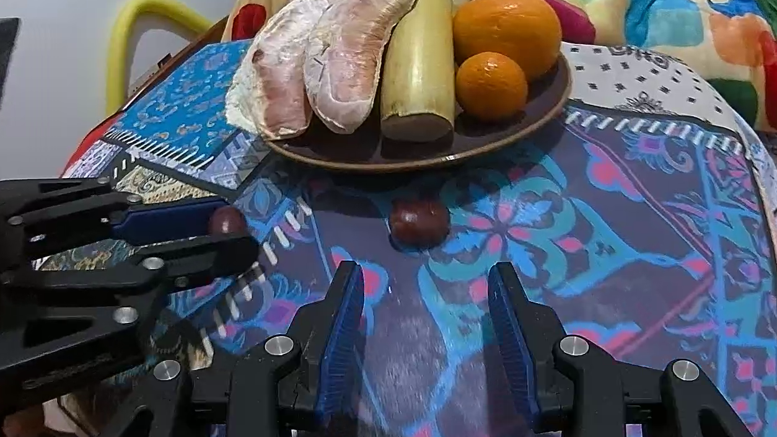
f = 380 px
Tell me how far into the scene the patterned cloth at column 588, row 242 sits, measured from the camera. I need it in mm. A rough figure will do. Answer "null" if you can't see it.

148 mm

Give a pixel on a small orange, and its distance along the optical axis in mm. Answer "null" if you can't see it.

column 491, row 85, 178 mm

